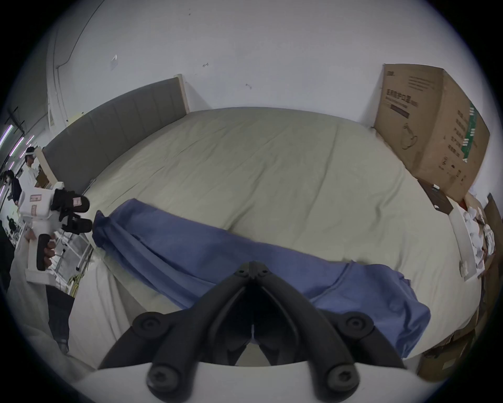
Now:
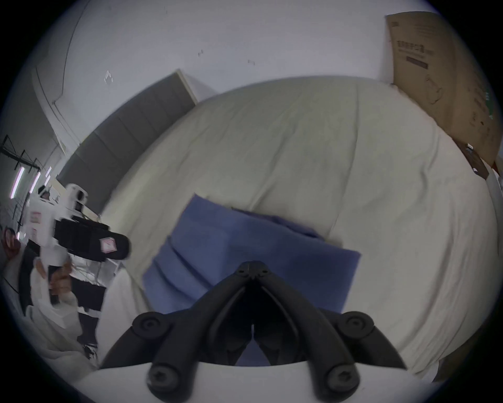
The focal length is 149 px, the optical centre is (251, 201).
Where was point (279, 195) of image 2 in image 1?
[255, 212]
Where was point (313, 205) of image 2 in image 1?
[281, 224]
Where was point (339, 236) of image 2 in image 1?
[300, 249]
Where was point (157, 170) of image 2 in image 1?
[142, 170]
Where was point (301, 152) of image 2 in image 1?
[277, 180]
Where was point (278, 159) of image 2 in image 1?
[258, 183]
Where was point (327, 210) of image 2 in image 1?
[292, 229]
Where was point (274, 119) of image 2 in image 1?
[259, 147]
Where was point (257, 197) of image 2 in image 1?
[236, 212]
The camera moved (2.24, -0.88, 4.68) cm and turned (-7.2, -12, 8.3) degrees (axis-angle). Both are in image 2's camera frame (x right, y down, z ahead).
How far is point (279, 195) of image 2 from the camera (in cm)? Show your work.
In image 1: (255, 212)
Lens distortion: small
Corrected for the turn = (255, 212) rotated by (7.2, 12, -8.3) degrees = (287, 190)
Parallax in x = 287 - 279 = 8 px, too small to triangulate
Depth ≈ 22.0 cm
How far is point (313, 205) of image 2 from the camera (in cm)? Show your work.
In image 1: (281, 224)
Lens distortion: small
Corrected for the turn = (281, 224) rotated by (7.2, 12, -8.3) degrees = (317, 199)
Parallax in y = 199 - 205 = -6 px, too small to triangulate
Depth ≈ 19.2 cm
